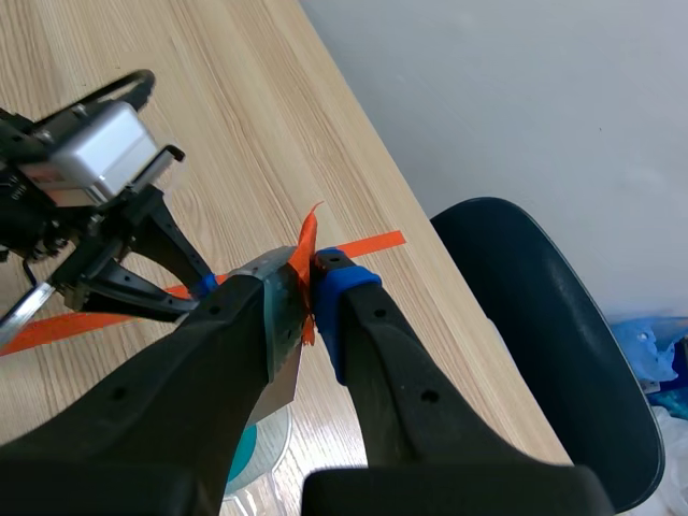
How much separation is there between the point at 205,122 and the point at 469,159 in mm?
808

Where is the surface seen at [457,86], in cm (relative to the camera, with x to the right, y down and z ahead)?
(24.7, -39.2, 97.1)

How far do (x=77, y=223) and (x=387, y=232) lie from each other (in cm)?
37.8

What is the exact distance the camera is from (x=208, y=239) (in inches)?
17.14

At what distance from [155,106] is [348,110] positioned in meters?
0.281

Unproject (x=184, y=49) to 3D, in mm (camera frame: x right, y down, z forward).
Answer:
(-219, -271, 548)

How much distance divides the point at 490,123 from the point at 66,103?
0.898m

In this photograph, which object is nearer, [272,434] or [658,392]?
[272,434]

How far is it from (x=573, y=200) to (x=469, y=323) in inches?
33.53

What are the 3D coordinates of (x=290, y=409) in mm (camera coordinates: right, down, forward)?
(-56, 142, 389)

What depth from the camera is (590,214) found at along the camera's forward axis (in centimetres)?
124.2

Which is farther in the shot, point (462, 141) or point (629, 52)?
point (462, 141)

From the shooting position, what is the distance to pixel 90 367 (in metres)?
0.334

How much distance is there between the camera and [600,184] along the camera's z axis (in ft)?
3.752

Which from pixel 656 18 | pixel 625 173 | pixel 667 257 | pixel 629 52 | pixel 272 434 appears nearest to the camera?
pixel 272 434

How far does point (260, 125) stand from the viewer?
0.546 meters

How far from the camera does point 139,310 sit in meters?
0.272

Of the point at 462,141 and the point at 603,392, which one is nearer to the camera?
the point at 603,392

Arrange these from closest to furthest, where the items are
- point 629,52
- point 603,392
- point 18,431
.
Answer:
point 18,431 → point 603,392 → point 629,52

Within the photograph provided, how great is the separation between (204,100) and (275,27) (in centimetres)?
22.8

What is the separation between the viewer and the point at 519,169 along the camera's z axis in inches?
44.84

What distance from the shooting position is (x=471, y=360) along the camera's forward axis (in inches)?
20.66

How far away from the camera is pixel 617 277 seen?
58.23 inches
